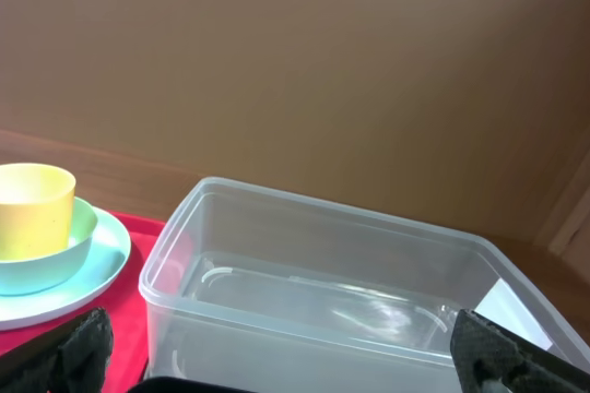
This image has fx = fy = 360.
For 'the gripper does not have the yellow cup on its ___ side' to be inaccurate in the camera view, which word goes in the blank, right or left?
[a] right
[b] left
[b] left
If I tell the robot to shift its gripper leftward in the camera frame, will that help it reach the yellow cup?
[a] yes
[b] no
[a] yes
